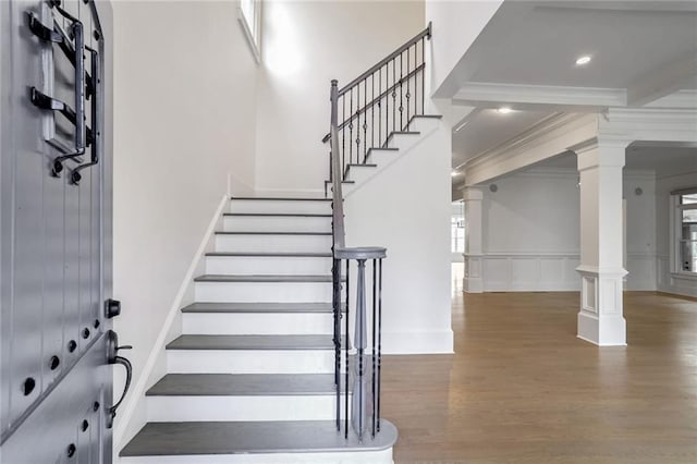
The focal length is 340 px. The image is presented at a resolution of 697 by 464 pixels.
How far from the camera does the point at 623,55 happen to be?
275cm

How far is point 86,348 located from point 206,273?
184cm

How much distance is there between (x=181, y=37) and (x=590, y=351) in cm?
470

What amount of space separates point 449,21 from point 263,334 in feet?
9.69

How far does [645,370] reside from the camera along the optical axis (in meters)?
3.06

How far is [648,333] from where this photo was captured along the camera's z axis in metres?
4.30

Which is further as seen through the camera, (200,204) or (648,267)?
(648,267)

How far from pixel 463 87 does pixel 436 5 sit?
86 centimetres

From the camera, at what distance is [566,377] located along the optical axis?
290 cm

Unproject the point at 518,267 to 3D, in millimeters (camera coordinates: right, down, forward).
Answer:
(3862, 802, 7766)

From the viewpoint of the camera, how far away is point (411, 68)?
5.32 m

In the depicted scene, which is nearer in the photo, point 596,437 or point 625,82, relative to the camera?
point 596,437

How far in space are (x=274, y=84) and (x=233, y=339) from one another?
407 cm

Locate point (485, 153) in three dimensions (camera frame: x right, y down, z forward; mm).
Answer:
(2494, -1441, 6254)

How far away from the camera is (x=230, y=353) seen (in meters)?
2.08

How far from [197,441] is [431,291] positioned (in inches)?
97.5

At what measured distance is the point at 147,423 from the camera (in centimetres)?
180

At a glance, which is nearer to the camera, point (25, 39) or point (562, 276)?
point (25, 39)

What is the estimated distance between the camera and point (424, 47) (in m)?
3.80

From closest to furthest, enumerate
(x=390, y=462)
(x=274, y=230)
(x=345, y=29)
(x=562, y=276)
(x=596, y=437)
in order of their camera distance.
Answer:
(x=390, y=462) → (x=596, y=437) → (x=274, y=230) → (x=345, y=29) → (x=562, y=276)

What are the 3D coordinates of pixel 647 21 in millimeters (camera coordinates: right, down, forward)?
(1990, -1403, 2281)

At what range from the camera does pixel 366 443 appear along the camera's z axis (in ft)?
5.53

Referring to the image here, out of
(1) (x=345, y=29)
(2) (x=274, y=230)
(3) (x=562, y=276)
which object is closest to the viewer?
(2) (x=274, y=230)
